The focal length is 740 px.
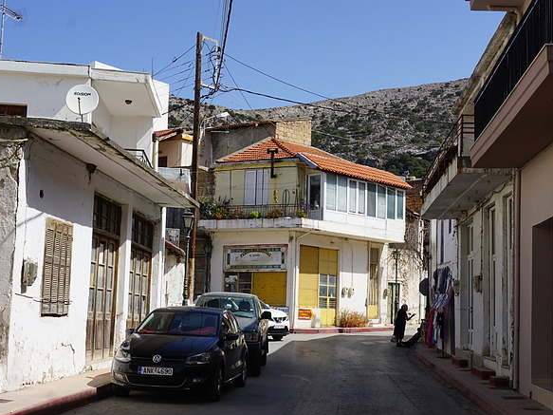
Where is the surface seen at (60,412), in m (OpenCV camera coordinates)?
(-3.15, 2.98, 10.77)

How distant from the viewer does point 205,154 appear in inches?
1960

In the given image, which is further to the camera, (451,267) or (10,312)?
(451,267)

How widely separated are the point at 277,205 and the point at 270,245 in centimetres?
235

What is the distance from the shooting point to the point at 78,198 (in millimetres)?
14599

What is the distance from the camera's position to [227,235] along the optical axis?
143 ft

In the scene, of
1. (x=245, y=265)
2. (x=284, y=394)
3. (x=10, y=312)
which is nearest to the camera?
(x=10, y=312)

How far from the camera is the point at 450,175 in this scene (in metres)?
17.5

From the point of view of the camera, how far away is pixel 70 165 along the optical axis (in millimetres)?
14072

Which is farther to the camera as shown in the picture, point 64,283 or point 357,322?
point 357,322

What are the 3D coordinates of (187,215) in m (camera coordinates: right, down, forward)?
(-2.74, 0.23, 22.77)

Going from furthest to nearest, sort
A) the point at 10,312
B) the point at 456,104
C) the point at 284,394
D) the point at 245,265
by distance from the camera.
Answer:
the point at 245,265 → the point at 456,104 → the point at 284,394 → the point at 10,312

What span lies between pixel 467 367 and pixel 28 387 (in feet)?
38.1

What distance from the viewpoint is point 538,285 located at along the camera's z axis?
43.6 feet

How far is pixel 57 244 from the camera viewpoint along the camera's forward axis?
44.7 feet

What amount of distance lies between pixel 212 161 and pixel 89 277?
34.1 metres

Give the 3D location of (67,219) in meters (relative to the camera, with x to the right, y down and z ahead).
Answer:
(-3.95, 0.24, 14.10)

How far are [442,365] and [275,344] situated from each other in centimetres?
1055

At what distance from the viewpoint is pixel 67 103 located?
1543 cm

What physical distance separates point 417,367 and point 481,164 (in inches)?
327

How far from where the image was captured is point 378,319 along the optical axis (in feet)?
152

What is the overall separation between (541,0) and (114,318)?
1196 cm
